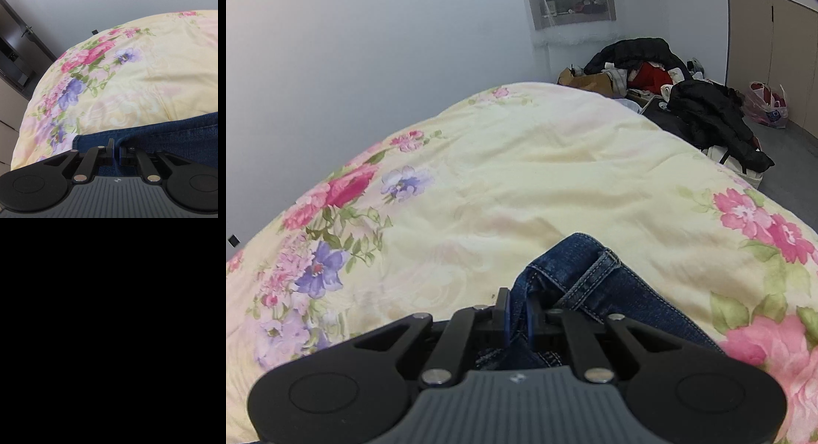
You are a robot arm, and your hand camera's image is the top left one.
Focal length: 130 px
camera proximity the point at [126, 51] vs the floral quilt located at [167, 70]	the floral quilt located at [167, 70]
the point at [155, 120] vs the point at [101, 78] closest	the point at [155, 120]
the point at [23, 113] vs the point at [75, 83] farther	the point at [23, 113]
lens-to-point at [121, 18] distance	129.3 centimetres
the point at [148, 80] z distance from camera	24.7 centimetres
the point at [155, 120] / the floral quilt located at [167, 70] distance	12.1 centimetres
est. distance the point at [148, 80] to the point at [121, 18]	151.8 centimetres
